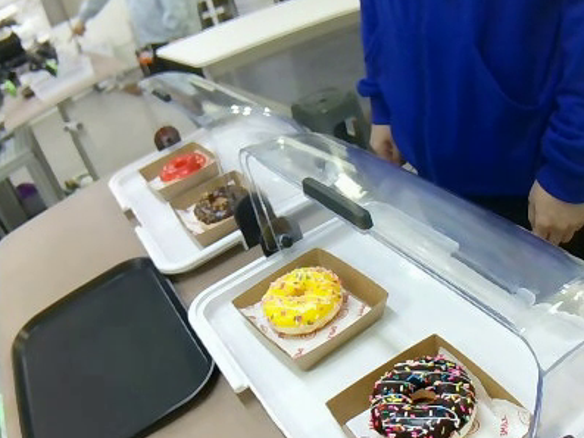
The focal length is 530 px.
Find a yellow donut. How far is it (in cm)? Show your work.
Location: (302, 302)
Edge pixels: (266, 319), (340, 282)
Size in the image = √((340 − 266)² + (319 − 282)²) = 83 px
Physical size ≈ 9.1 cm
Distance from the camera = focal length × physical size / size in the image = 530 × 9.1 / 83 = 58.1 cm
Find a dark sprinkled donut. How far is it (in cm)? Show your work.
Location: (422, 401)
Edge pixels: (371, 403), (475, 403)
Size in the image = 475 − 371 = 104 px
Physical size ≈ 9.0 cm
Distance from the camera = focal length × physical size / size in the image = 530 × 9.0 / 104 = 45.9 cm
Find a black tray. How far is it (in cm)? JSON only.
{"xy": [109, 360], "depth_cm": 64.0}
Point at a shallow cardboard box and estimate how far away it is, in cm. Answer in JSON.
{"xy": [358, 284], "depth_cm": 59.8}
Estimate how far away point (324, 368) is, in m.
0.55
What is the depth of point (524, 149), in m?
0.68
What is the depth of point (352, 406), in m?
0.48
